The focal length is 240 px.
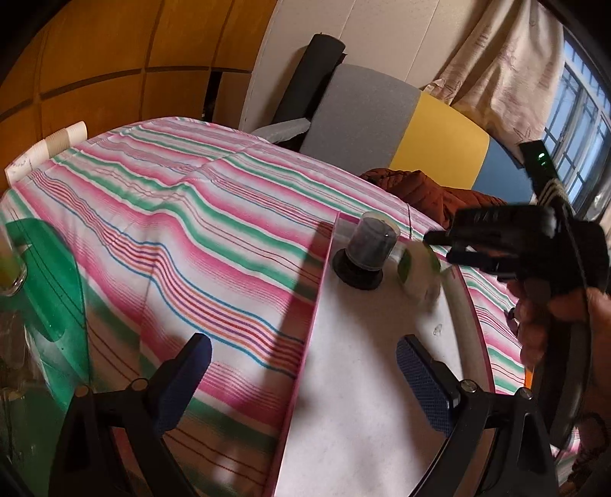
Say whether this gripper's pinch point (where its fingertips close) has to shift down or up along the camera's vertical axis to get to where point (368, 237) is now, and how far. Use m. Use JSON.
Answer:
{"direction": "up", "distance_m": 0.063}

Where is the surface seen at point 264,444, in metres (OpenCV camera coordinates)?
(-0.024, 0.110, 0.114)

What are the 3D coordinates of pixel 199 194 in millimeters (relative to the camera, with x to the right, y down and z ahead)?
(-131, -92, 267)

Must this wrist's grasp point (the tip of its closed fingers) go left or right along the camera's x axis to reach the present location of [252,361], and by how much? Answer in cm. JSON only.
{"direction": "left", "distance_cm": 3.6}

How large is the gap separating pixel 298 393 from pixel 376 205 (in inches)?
13.75

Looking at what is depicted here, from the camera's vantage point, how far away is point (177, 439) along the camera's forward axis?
9.9 centimetres

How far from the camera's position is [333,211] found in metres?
0.338

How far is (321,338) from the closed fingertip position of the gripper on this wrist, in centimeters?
6.0

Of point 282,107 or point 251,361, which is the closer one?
point 251,361

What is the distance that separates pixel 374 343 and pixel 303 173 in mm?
324

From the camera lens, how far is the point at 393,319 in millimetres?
218

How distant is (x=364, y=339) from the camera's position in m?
0.193

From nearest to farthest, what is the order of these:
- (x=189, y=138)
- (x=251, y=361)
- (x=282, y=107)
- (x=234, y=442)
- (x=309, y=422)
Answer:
(x=234, y=442)
(x=309, y=422)
(x=251, y=361)
(x=189, y=138)
(x=282, y=107)

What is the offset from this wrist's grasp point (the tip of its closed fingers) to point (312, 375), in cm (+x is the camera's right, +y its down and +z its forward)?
(0.7, 4.4, 2.8)

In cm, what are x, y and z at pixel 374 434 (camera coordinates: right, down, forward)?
(5.2, 12.1, 13.4)

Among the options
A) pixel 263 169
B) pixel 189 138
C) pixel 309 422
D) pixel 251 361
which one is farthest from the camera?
pixel 189 138

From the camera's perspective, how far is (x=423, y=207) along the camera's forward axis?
467 millimetres

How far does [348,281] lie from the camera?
9.13 inches

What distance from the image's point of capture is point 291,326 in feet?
0.609

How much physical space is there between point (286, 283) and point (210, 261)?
0.076 metres

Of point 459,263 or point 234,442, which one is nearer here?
point 234,442

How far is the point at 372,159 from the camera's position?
0.889 meters

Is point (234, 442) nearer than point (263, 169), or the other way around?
point (234, 442)

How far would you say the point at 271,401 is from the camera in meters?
0.137

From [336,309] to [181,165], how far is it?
326 millimetres

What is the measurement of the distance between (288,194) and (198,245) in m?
0.168

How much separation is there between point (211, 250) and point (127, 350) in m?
0.126
